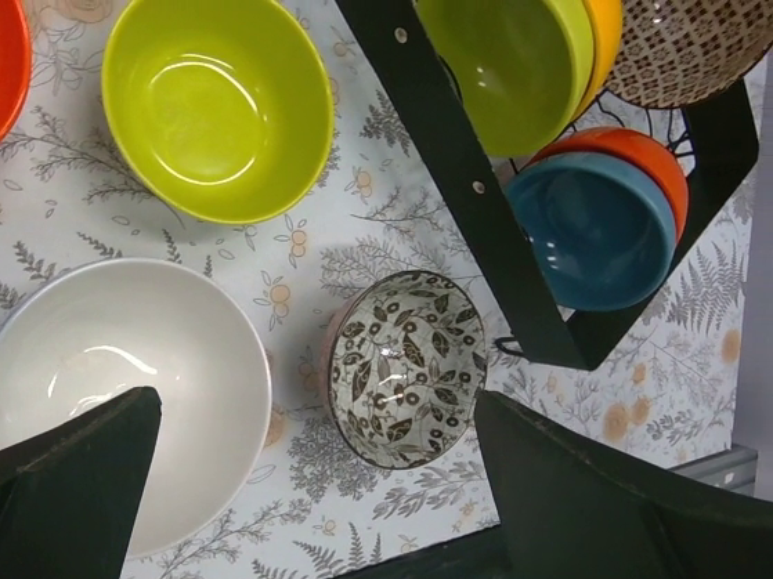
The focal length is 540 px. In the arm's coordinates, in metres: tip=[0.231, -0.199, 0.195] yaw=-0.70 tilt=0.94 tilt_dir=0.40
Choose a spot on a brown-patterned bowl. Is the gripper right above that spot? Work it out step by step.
Brown-patterned bowl: at (686, 49)
Spot straight below the gripper: (177, 357)
Gap right in the image ~ 0.271 m
Gap up in the image ~ 0.173 m
Image right, in the arm's axes = (cos(yaw), sin(yaw)) = (cos(-0.70), sin(-0.70)) = (0.765, -0.644)
Image up, in the arm's axes = (-sin(yaw), cos(yaw)) = (0.644, 0.765)
Move = gap right * image right + gap up * image up = 0.271 * (0.765, -0.644) + 0.173 * (0.644, 0.765) = (0.319, -0.042) m
Goal = tip + move = (0.231, -0.199) + (0.319, -0.042) = (0.550, -0.241) m
Distance to move = sqrt(0.319**2 + (-0.042)**2) = 0.322 m
Lined up (within 0.02 m)? 0.322 >= 0.02, so no
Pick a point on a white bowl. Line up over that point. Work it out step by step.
White bowl: at (118, 325)
Spot straight below the gripper: (177, 357)
Gap right in the image ~ -0.026 m
Gap up in the image ~ 0.016 m
Image right, in the arm's axes = (cos(yaw), sin(yaw)) = (cos(-0.70), sin(-0.70)) = (0.765, -0.644)
Image up, in the arm's axes = (-sin(yaw), cos(yaw)) = (0.644, 0.765)
Move = gap right * image right + gap up * image up = -0.026 * (0.765, -0.644) + 0.016 * (0.644, 0.765) = (-0.010, 0.029) m
Goal = tip + move = (0.231, -0.199) + (-0.010, 0.029) = (0.221, -0.170) m
Distance to move = sqrt((-0.010)**2 + 0.029**2) = 0.031 m
Lined up to begin with (within 0.02 m)? 0.031 >= 0.02, so no
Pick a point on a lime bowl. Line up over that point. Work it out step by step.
Lime bowl: at (216, 93)
Spot straight below the gripper: (177, 357)
Gap right in the image ~ 0.030 m
Gap up in the image ~ 0.138 m
Image right, in the arm's axes = (cos(yaw), sin(yaw)) = (cos(-0.70), sin(-0.70)) = (0.765, -0.644)
Image up, in the arm's axes = (-sin(yaw), cos(yaw)) = (0.644, 0.765)
Move = gap right * image right + gap up * image up = 0.030 * (0.765, -0.644) + 0.138 * (0.644, 0.765) = (0.112, 0.086) m
Goal = tip + move = (0.231, -0.199) + (0.112, 0.086) = (0.343, -0.113) m
Distance to move = sqrt(0.112**2 + 0.086**2) = 0.141 m
Lined up to begin with (within 0.02 m)? 0.141 >= 0.02, so no
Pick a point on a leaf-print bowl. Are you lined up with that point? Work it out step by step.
Leaf-print bowl: at (404, 351)
Spot straight below the gripper: (177, 357)
Gap right in the image ~ 0.161 m
Gap up in the image ~ -0.007 m
Image right, in the arm's axes = (cos(yaw), sin(yaw)) = (cos(-0.70), sin(-0.70)) = (0.765, -0.644)
Image up, in the arm's axes = (-sin(yaw), cos(yaw)) = (0.644, 0.765)
Move = gap right * image right + gap up * image up = 0.161 * (0.765, -0.644) + (-0.007) * (0.644, 0.765) = (0.119, -0.109) m
Goal = tip + move = (0.231, -0.199) + (0.119, -0.109) = (0.350, -0.308) m
Distance to move = sqrt(0.119**2 + (-0.109)**2) = 0.161 m
Lined up (within 0.02 m)? 0.161 >= 0.02, so no
